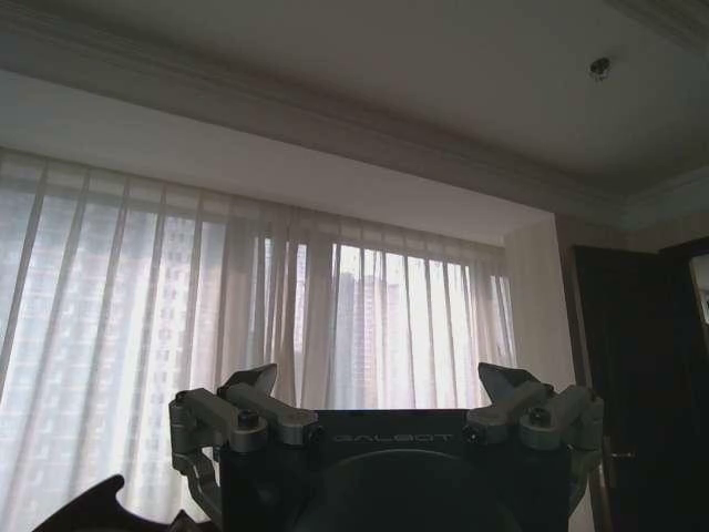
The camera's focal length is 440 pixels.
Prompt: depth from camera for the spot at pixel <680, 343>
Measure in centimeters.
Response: 244

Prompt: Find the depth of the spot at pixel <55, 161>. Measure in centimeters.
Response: 224

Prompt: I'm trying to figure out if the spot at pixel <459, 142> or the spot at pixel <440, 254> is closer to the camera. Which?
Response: spot at pixel <459, 142>

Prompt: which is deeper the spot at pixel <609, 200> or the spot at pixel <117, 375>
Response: spot at pixel <609, 200>

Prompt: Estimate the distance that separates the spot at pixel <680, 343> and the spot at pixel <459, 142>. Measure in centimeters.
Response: 169

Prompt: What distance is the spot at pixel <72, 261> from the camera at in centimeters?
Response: 217

